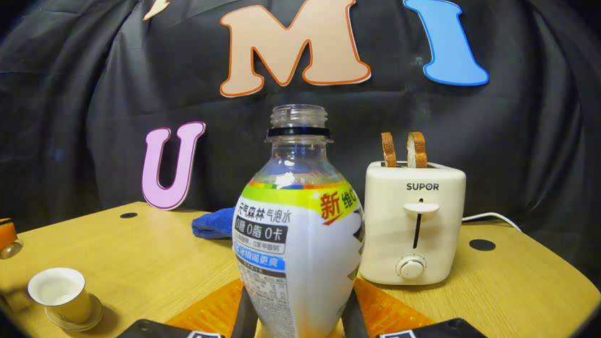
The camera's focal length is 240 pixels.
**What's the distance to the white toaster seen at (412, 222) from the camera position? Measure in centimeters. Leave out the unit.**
22.8

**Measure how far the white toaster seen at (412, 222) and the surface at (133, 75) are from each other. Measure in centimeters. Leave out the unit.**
110.5

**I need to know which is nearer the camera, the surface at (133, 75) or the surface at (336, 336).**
surface at (336, 336)

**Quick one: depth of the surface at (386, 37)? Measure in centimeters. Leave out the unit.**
42.9

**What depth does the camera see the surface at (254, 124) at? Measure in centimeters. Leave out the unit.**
55.8

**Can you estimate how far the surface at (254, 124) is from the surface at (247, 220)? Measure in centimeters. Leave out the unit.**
50.7

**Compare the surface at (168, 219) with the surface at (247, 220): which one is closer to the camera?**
surface at (247, 220)

